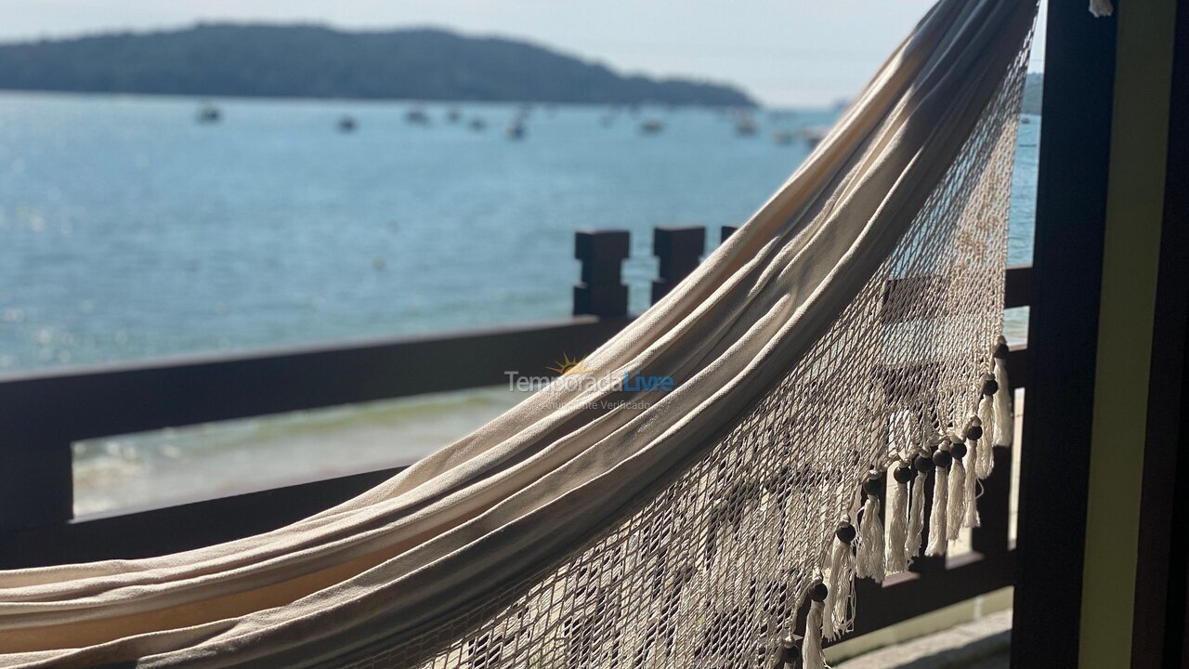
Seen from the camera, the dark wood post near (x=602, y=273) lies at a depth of 3.51 m.
